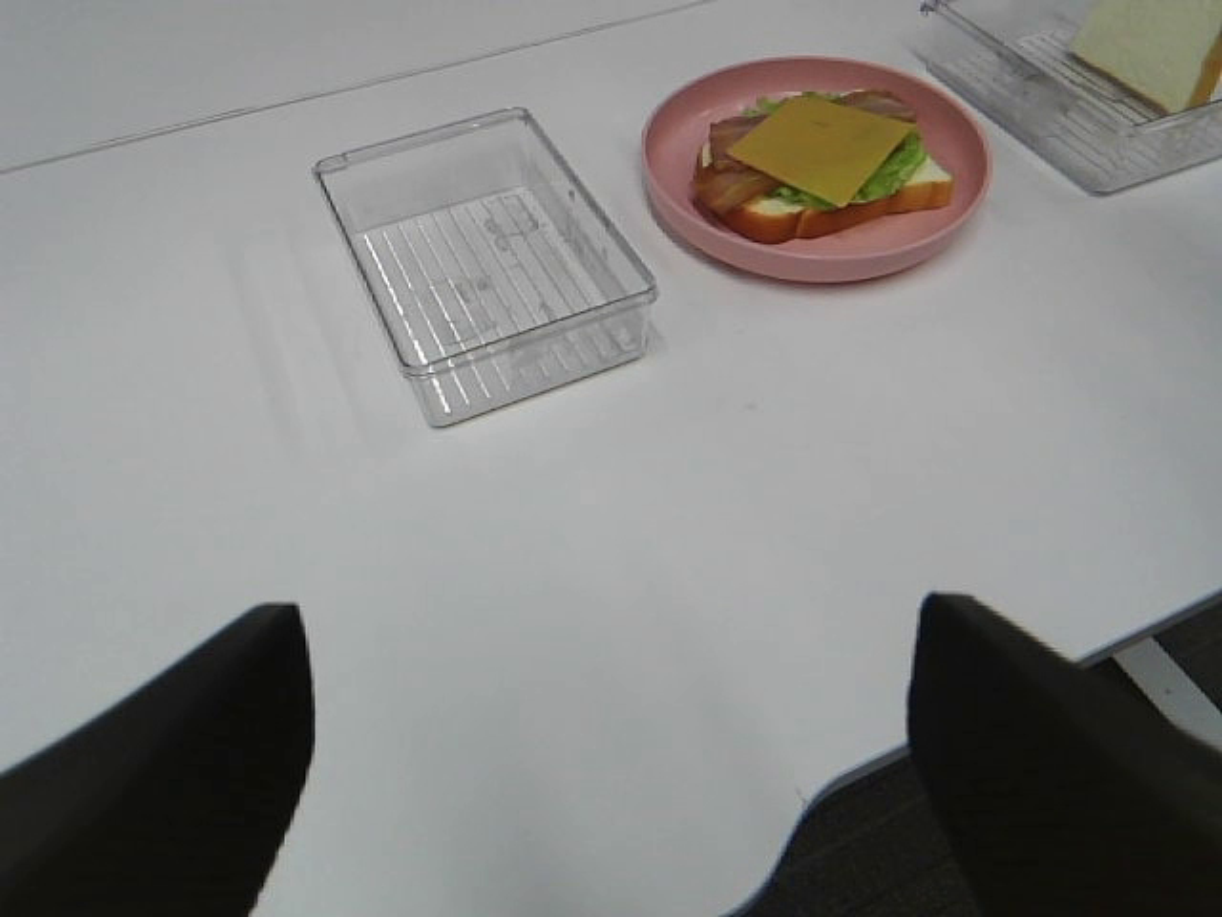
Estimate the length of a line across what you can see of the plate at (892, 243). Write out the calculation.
Physical span ≈ 20.4 cm
Edges: (644, 170), (990, 170)
Apparent span = 990 - 644 = 346 px
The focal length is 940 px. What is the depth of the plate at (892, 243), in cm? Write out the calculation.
Distance = focal length × physical span / apparent span = 940 × 20.4 / 346 = 55.4 cm
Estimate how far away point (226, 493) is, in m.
0.452
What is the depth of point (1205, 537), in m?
0.421
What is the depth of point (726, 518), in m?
0.435
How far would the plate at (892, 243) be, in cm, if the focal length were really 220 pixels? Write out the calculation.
Distance = focal length × physical span / apparent span = 220 × 20.4 / 346 = 13.0 cm
